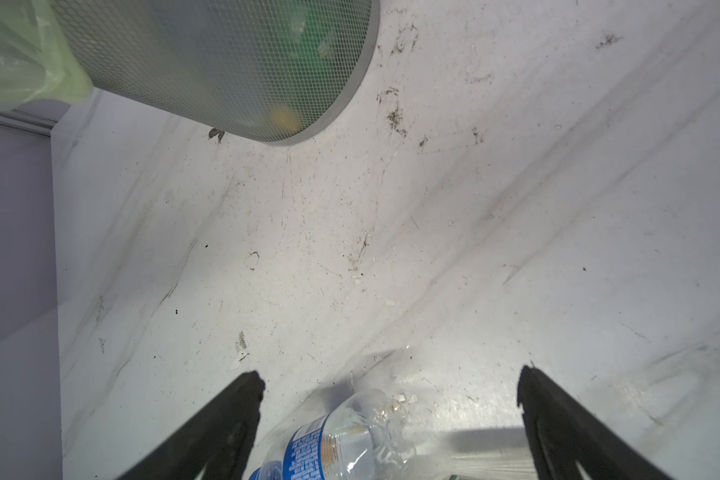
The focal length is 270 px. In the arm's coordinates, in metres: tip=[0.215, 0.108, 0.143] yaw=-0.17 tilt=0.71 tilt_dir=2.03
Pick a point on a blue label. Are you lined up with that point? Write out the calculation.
Blue label: at (303, 452)
Where the gripper would land if lowered straight down: (466, 315)
Gap right in the image ~ -0.109 m
Gap up in the image ~ -0.093 m
Image right, in the arm's axes = (cos(yaw), sin(yaw)) = (cos(-0.17), sin(-0.17)) = (0.986, -0.169)
Image up, in the arm's axes = (-sin(yaw), cos(yaw)) = (0.169, 0.986)
Move = gap right * image right + gap up * image up = -0.109 * (0.986, -0.169) + (-0.093) * (0.169, 0.986) = (-0.123, -0.073) m
Target = tip + move = (0.215, 0.108) + (-0.123, -0.073) = (0.092, 0.035) m
Length of the move = sqrt((-0.123)**2 + (-0.073)**2) = 0.143 m
Lined up (within 0.02 m)? 0.143 >= 0.02, so no
